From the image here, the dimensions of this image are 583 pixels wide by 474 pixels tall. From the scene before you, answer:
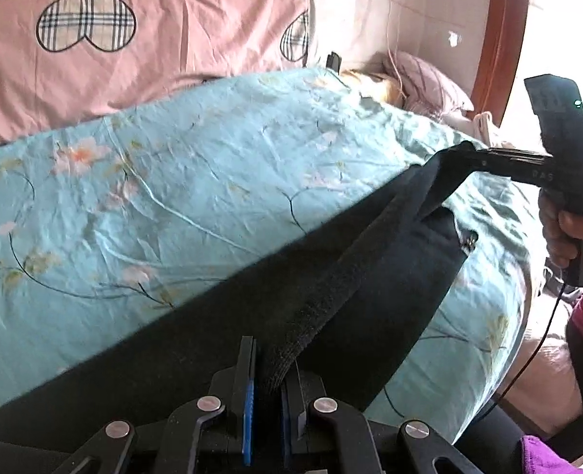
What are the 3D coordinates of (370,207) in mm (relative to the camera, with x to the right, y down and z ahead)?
(84, -32, 306)

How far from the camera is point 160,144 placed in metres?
0.404

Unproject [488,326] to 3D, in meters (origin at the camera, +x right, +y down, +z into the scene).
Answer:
(0.180, 0.074, 0.216)

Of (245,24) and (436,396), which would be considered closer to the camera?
(436,396)

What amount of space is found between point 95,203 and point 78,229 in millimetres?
49

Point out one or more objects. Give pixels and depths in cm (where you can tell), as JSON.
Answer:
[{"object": "blue floral bedspread", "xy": [156, 176], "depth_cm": 35.0}, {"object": "pants", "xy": [185, 346]}]

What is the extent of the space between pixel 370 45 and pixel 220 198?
138.9 cm

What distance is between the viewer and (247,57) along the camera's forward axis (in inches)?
25.29

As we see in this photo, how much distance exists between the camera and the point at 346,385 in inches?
6.90

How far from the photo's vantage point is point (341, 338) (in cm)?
19.8

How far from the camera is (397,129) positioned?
504 mm

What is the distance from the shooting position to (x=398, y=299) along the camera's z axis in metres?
0.225

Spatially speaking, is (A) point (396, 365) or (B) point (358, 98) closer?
(A) point (396, 365)

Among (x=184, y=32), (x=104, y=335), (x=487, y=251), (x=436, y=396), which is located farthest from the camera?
(x=184, y=32)

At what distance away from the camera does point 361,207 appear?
0.310 m

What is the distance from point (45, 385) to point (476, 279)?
0.393 metres

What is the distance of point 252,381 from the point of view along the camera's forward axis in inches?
3.26

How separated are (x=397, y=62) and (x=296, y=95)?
108.0 centimetres
